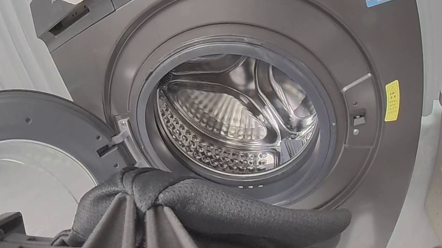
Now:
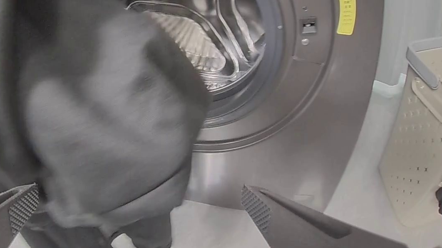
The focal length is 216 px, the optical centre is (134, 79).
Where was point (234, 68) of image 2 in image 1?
[276, 136]
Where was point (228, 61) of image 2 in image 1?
[270, 130]
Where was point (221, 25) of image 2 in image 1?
[260, 97]
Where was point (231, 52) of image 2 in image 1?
[272, 121]
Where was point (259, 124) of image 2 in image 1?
[315, 204]
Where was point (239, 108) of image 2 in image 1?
[297, 194]
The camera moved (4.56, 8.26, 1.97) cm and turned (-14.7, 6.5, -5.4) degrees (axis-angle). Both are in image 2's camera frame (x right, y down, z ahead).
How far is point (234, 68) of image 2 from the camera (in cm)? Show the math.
Match in image 1: (276, 136)
Lens distortion: too large to triangulate
Estimated depth ≈ 60.2 cm
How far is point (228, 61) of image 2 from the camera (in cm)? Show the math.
Match in image 1: (270, 130)
Lens distortion: too large to triangulate
Estimated depth ≈ 60.1 cm
